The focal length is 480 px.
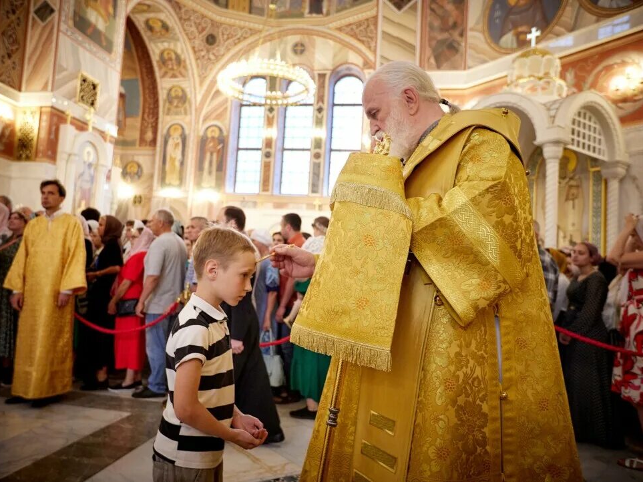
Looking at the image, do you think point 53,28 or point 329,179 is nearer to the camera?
point 53,28

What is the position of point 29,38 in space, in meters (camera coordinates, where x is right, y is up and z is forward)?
(-6.52, 4.52, 10.64)

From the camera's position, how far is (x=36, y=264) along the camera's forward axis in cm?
405

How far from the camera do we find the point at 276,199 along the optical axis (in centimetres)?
1690

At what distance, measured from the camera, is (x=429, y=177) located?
1.61m

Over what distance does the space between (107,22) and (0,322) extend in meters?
10.2

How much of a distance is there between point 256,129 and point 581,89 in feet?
36.5

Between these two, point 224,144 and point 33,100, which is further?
point 224,144

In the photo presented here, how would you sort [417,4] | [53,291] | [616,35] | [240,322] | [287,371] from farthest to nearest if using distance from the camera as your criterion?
[417,4] → [616,35] → [287,371] → [53,291] → [240,322]

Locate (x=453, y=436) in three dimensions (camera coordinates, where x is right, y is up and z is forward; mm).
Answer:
(386, -570, 1389)

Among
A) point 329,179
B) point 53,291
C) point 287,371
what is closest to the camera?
point 53,291

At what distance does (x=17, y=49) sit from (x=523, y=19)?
11883 millimetres

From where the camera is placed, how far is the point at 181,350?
149 centimetres

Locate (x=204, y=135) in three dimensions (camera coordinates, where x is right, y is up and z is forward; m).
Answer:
(-4.31, 3.90, 17.56)

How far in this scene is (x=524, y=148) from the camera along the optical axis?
9.95m

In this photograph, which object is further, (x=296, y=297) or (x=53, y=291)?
(x=296, y=297)

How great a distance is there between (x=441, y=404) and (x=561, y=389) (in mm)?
452

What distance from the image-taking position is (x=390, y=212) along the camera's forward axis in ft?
4.73

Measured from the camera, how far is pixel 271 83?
1738cm

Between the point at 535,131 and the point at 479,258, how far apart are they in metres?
8.73

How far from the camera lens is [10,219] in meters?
4.90

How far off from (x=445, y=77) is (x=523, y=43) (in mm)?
2072

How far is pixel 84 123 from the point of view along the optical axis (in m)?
11.8
